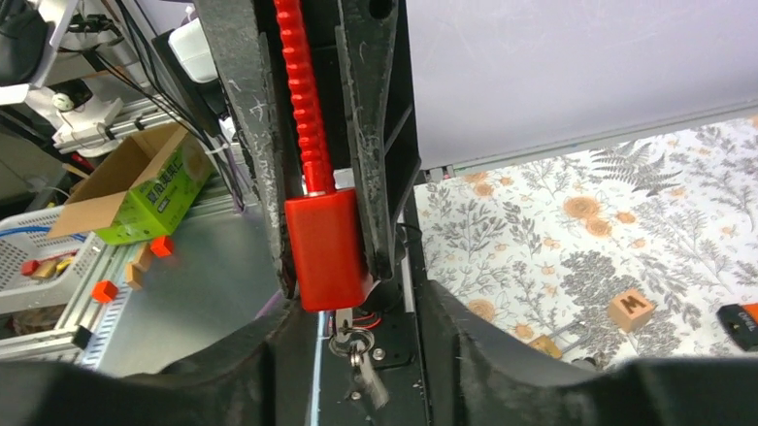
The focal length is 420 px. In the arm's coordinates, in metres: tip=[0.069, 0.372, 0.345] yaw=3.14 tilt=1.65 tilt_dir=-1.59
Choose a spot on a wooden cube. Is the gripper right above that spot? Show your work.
Wooden cube: pixel (629, 308)
Going straight down, the gripper lands at: (369, 289)
Gap right in the picture ≈ 0.200 m
Gap up in the picture ≈ 0.163 m (measured in the arm's xy plane; from this camera angle, the point appears below the landing spot)
Picture right, in the arm's axes = (cos(yaw), sin(yaw)) = (cos(3.14), sin(3.14)) = (-1.000, 0.002)
Picture up, in the arm's axes = (-sin(yaw), cos(yaw)) = (-0.002, -1.000)
Move = gap right * picture right + gap up * picture up = 0.200 * (-1.000, 0.002) + 0.163 * (-0.002, -1.000) = (-0.200, -0.163) m
Goal = tip + move = (0.069, 0.372) + (-0.200, -0.163) = (-0.131, 0.209) m
Length of the move = sqrt((-0.200)^2 + (-0.163)^2) = 0.258 m
Lined up (within 0.02 m)? 0.258 >= 0.02, so no
